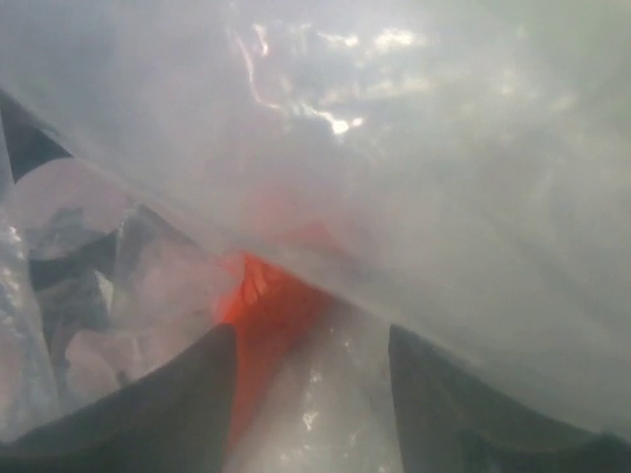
the spot at pixel [186, 217] depth (from camera)	0.187 m
camera depth of the spot at pixel [433, 350]	0.115 m
distance camera to the spot at pixel [587, 130]	0.122 m
